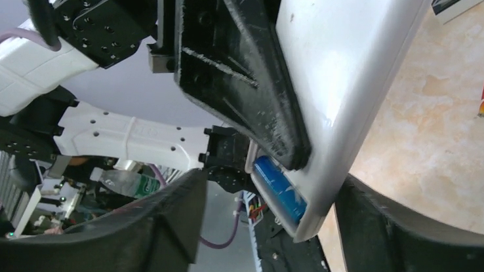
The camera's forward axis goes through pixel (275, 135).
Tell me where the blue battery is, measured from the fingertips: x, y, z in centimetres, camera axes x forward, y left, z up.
-1.9, -1.2, -0.9
